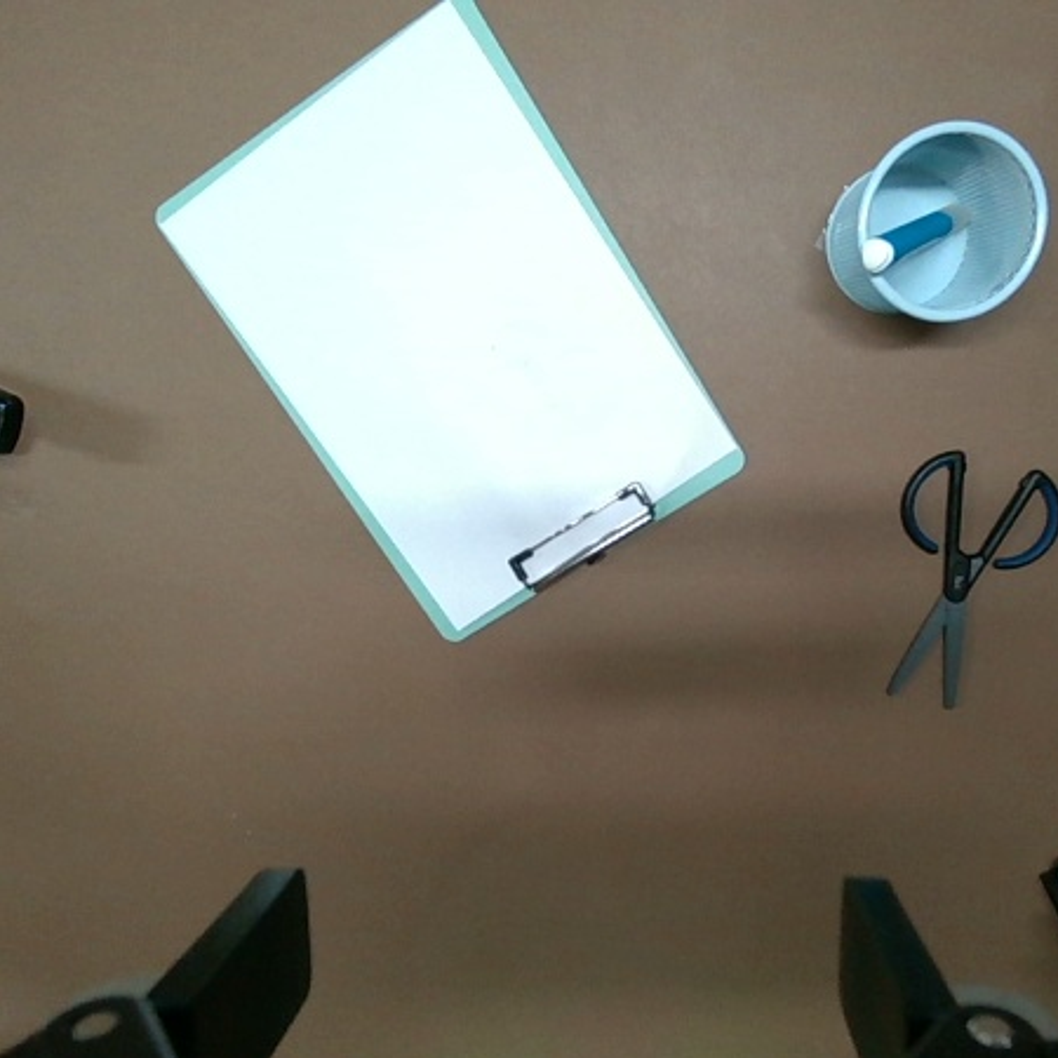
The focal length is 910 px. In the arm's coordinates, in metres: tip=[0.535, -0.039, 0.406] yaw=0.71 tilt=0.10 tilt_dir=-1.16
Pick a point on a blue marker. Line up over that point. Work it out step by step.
Blue marker: at (911, 236)
Going straight down, the gripper lands at: (636, 530)
Offset right in the picture ~ 0.142 m
Offset up in the picture ~ 0.159 m
Picture right, in the arm's axes = (cos(yaw), sin(yaw)) = (cos(0.71), sin(0.71)) = (0.758, 0.652)
Picture up, in the arm's axes = (-sin(yaw), cos(yaw)) = (-0.652, 0.758)
Move = offset right * picture right + offset up * picture up = 0.142 * (0.758, 0.652) + 0.159 * (-0.652, 0.758) = (0.004, 0.213) m
New position = tip + move = (0.535, -0.039) + (0.004, 0.213) = (0.539, 0.174) m
Length of the move = sqrt(0.004**2 + 0.213**2) = 0.213 m
Lined up already (within 0.02 m)? 0.213 >= 0.02, so no
